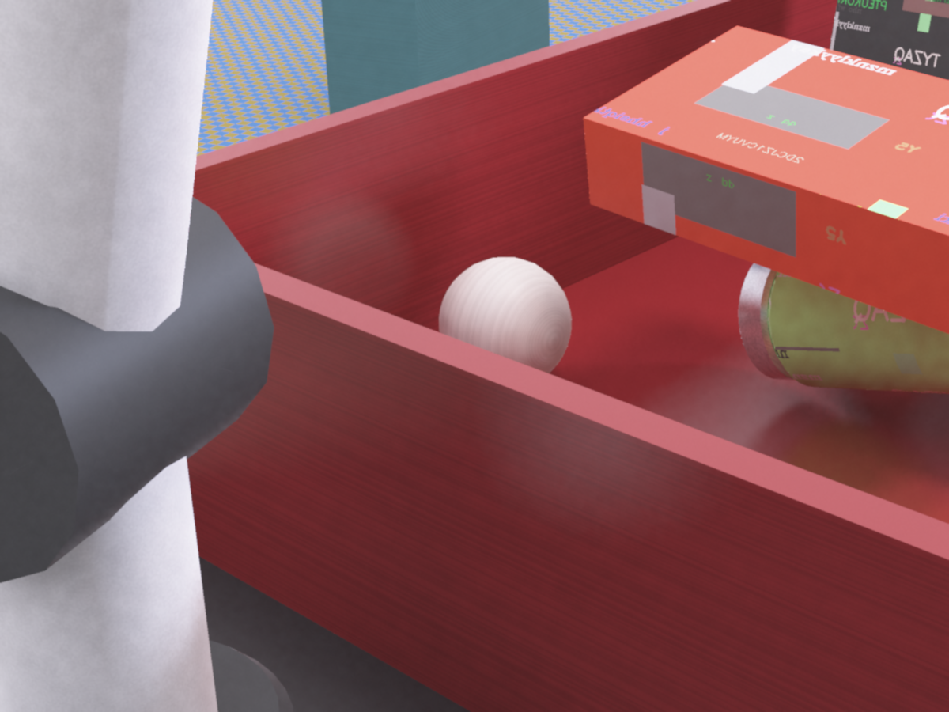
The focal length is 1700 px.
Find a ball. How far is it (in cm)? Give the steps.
Position in the image: (509, 312)
Opposite edges: (452, 285), (570, 329)
Apparent span = sqrt((570 - 452)^2 + (329 - 285)^2) = 126 px
Actual span: about 5.3 cm
Distance from the camera = focal length * actual span / apparent span = 1700 * 5.3 / 126 = 71.5 cm
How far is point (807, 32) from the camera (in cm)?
92.6
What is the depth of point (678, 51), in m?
0.848
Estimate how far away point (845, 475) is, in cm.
65.5
